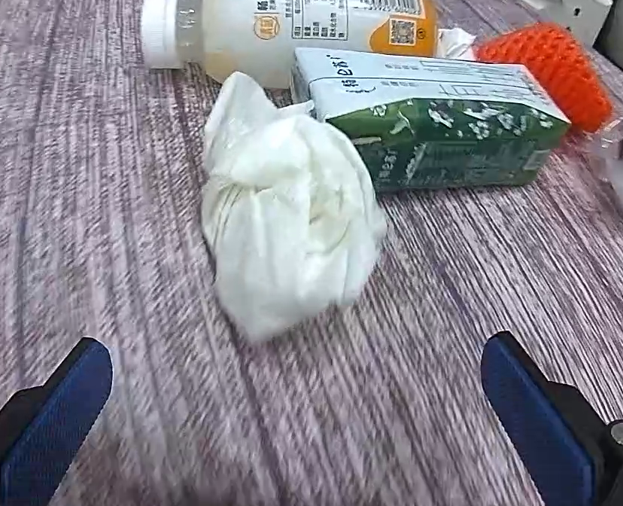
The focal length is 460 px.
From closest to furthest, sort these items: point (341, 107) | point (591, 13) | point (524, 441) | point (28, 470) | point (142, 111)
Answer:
point (28, 470) → point (524, 441) → point (341, 107) → point (142, 111) → point (591, 13)

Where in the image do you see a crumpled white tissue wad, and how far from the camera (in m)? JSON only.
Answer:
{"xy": [288, 215], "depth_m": 0.131}

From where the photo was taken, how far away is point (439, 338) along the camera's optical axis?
0.535ft

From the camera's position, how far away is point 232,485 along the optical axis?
4.92 inches

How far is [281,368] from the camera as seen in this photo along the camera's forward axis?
0.490 feet

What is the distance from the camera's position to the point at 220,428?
13.5cm

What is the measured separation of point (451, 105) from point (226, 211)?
0.093m

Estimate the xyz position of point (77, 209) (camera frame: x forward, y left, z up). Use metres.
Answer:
(0.171, 0.095, 0.016)

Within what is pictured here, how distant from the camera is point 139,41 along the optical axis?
24.4cm

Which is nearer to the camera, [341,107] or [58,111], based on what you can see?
[341,107]

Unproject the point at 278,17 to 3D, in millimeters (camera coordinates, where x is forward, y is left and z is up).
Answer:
(183, 14, 102)

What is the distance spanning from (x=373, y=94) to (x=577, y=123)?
0.456 ft

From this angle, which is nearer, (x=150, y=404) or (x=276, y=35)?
(x=150, y=404)

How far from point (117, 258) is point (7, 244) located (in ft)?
0.162

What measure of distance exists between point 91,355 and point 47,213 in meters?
0.096

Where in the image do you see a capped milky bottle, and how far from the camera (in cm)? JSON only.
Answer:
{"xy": [288, 23], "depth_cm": 18.4}

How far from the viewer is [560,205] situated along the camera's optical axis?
214 millimetres

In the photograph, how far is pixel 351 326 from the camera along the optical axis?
16.2 centimetres

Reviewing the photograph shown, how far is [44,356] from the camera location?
13.6cm

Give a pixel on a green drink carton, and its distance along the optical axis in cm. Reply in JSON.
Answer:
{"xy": [439, 125], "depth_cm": 16.3}
